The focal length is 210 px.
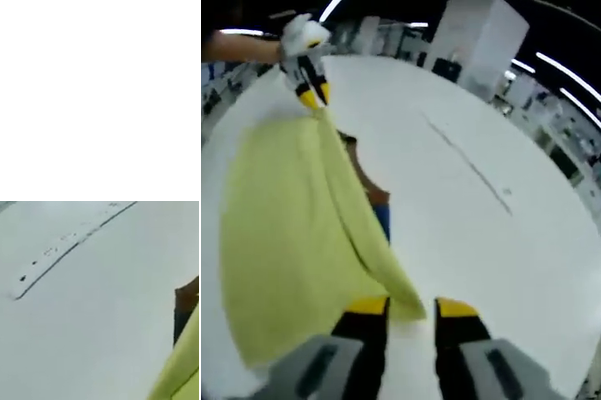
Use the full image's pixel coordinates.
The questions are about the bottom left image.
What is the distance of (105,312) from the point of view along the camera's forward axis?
8.23 inches

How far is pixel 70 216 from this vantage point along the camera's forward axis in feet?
1.36

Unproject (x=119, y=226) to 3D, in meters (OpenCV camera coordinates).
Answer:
(0.028, -0.124, 0.325)

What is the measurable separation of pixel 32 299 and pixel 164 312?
169mm

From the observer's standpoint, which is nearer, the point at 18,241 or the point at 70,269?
the point at 70,269

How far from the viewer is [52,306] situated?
24.0 cm

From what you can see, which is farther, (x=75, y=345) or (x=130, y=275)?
(x=130, y=275)

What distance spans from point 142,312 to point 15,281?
0.21m

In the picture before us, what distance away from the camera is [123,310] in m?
0.20

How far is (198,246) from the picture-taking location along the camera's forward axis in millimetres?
241

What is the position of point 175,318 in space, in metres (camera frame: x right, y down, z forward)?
(0.069, 0.016, 0.178)

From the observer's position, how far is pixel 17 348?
216mm

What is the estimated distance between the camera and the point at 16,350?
214 millimetres

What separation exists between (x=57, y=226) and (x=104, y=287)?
0.23 metres

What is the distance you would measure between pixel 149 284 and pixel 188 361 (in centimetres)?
10.1

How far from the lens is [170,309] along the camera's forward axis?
0.19 metres

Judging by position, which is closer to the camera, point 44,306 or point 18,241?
point 44,306

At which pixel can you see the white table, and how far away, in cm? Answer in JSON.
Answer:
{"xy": [15, 357], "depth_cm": 20.8}
